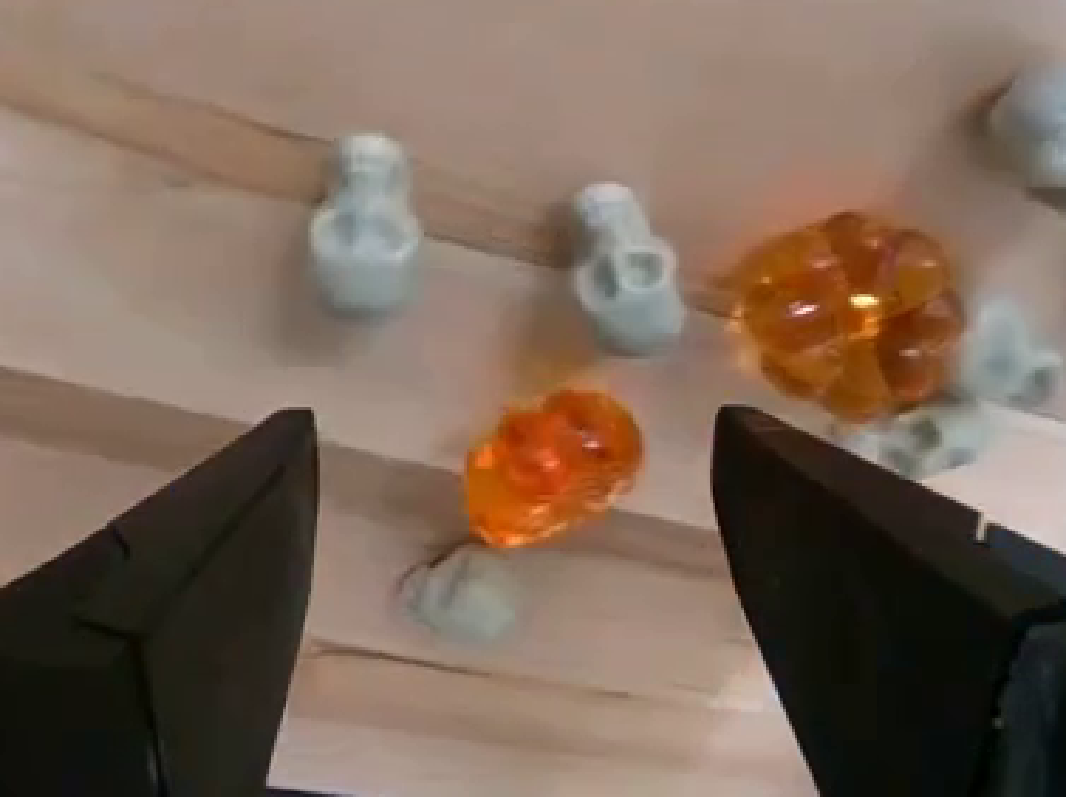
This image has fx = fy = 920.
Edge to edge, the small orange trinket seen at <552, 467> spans 1.6 centimetres.
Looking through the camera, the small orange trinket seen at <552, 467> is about 10.7 centimetres away.
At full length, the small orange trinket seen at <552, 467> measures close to 2.3 centimetres.
